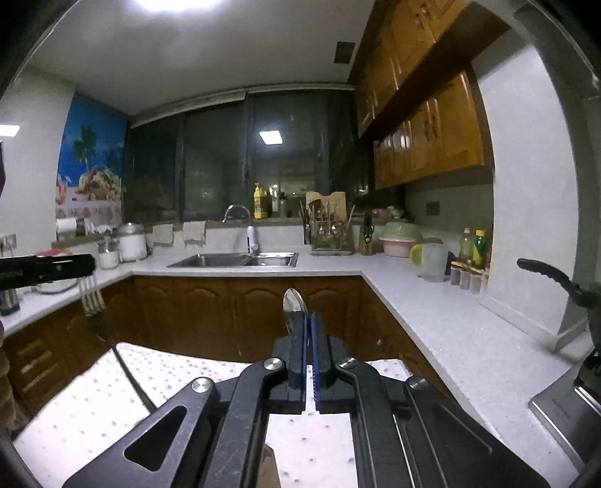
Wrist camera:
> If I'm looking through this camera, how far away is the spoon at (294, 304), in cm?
13.3 centimeters
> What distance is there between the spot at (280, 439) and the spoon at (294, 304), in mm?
302 millimeters
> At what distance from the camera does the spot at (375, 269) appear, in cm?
115.3 centimeters
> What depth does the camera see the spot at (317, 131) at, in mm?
1734 millimeters
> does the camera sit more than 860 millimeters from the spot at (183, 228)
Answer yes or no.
yes
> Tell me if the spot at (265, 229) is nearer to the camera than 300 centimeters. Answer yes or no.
yes
